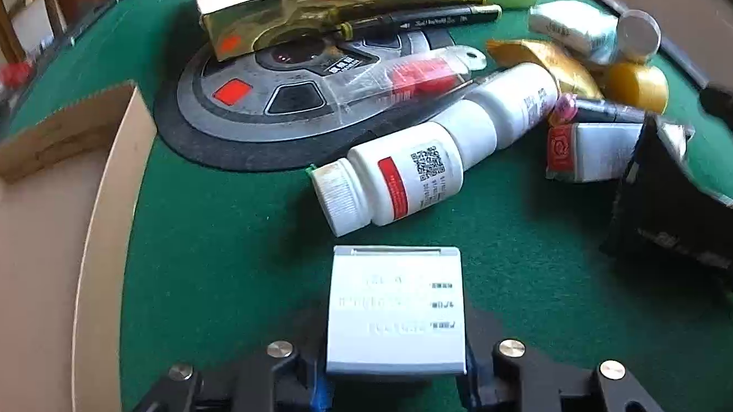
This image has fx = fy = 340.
> Can you see whether the white bottle @ x=404, y=172 or the black pen @ x=386, y=25 is farther from the camera? Format: JSON
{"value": "black pen"}
> gripper aperture needed for the white bottle @ x=404, y=172? (Unit: cm) Format: JSON
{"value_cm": 3.1}
